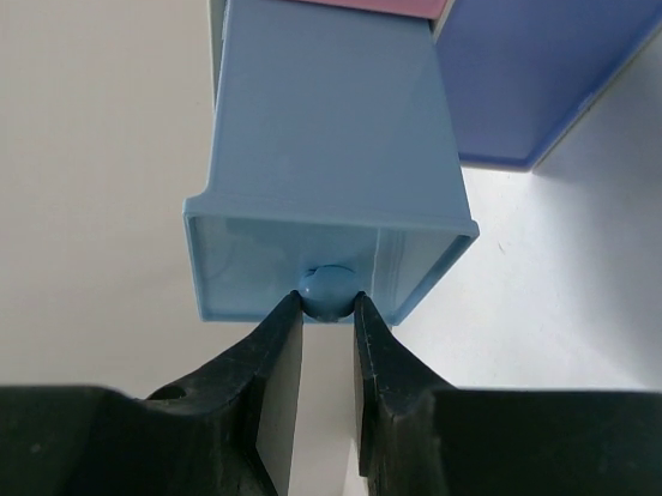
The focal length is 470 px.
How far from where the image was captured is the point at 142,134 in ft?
1.519

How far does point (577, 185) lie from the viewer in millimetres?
205

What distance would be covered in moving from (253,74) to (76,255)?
42.9 centimetres

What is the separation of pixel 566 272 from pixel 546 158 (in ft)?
0.198

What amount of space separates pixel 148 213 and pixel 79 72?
144 millimetres

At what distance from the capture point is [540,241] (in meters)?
0.230

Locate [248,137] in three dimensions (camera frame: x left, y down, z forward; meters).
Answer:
(0.021, -0.029, 0.123)

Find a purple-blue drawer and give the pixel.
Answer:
[552,47]

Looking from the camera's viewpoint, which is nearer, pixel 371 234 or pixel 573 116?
pixel 371 234

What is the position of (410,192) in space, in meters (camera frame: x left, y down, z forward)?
(-0.021, -0.014, 0.121)

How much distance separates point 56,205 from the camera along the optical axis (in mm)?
471

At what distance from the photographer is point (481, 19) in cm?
15.6

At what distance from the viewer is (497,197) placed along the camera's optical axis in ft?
0.915

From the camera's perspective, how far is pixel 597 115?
7.64 inches

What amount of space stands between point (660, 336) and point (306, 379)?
137 mm

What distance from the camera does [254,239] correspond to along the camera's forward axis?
12.3cm

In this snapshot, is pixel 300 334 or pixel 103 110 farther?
pixel 103 110

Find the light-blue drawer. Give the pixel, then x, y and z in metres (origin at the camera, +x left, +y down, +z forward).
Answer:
(330, 143), at (0.000, -0.028, 0.125)

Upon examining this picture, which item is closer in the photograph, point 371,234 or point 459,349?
point 371,234
